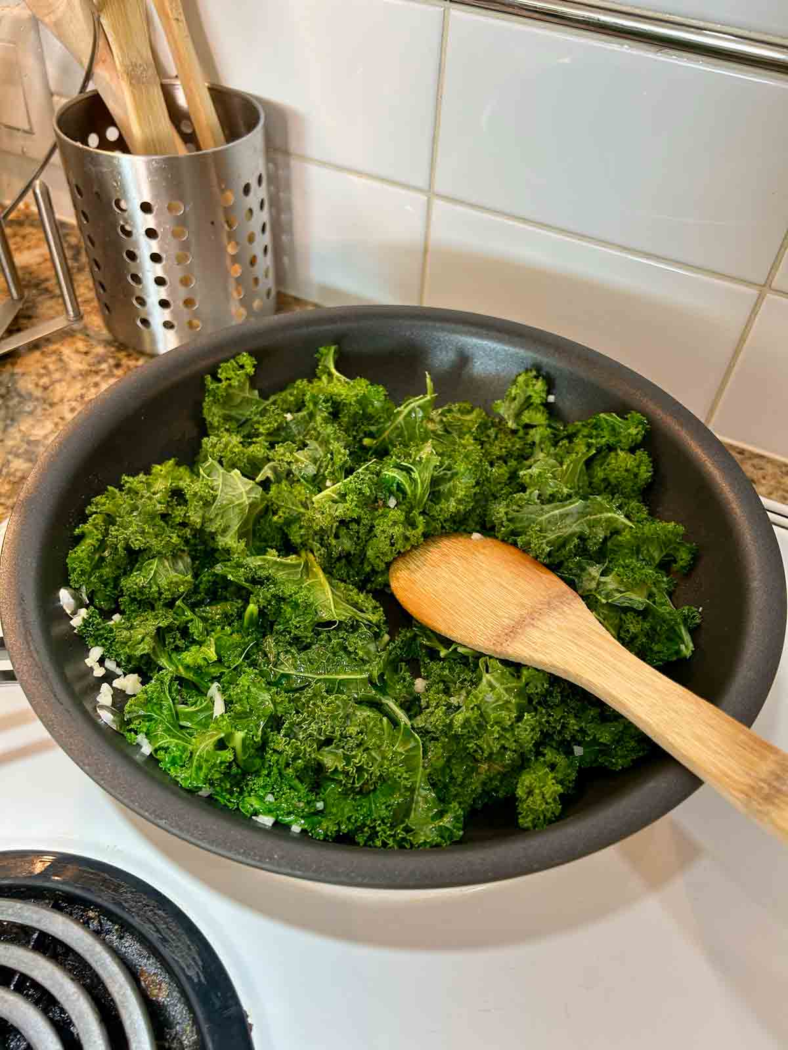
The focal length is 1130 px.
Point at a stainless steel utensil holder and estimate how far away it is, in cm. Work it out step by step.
Location: (173, 222)
Opposite edges: (94, 92), (208, 331)
Span in the image = sqrt((208 - 94)**2 + (331 - 92)**2) = 265 px
True span ~ 15.5 cm
Depth = focal length * true span / span in the image = 1130 * 15.5 / 265 = 66.1 cm
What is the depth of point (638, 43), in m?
0.571
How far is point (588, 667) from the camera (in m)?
0.512
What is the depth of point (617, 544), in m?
0.573
